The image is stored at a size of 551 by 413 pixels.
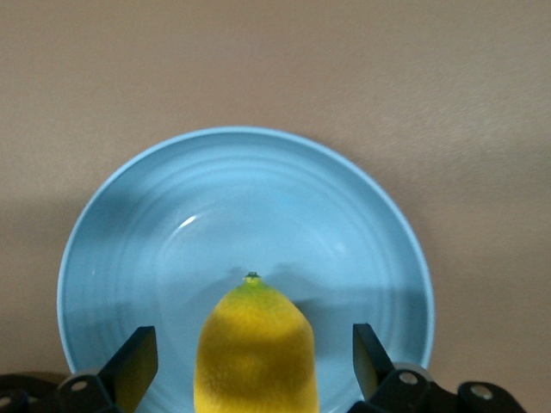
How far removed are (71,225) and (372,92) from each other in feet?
0.640

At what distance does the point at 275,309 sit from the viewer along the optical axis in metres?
0.156

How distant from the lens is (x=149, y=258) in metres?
0.193

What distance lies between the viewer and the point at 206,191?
7.24 inches

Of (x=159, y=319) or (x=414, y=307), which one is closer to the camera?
(x=414, y=307)

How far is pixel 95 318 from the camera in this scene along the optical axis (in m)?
0.190

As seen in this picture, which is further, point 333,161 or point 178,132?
point 178,132

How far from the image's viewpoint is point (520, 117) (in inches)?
6.94

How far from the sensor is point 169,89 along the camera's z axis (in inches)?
7.47

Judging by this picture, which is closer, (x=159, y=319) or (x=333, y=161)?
(x=333, y=161)

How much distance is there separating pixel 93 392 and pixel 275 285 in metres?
0.106

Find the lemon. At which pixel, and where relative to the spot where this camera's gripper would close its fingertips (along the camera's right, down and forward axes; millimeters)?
(256, 348), offset (2, 0, -22)

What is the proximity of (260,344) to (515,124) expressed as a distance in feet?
0.569

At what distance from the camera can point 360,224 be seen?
6.91 inches

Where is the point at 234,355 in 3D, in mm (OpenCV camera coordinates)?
(-18, 63, 141)

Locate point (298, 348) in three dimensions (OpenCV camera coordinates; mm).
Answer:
(9, 63, 148)

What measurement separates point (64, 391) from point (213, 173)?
0.113 m

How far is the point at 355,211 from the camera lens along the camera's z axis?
0.570ft

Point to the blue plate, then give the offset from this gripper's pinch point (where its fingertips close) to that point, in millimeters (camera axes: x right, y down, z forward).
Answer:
[244,215], offset (-7, -55, 23)
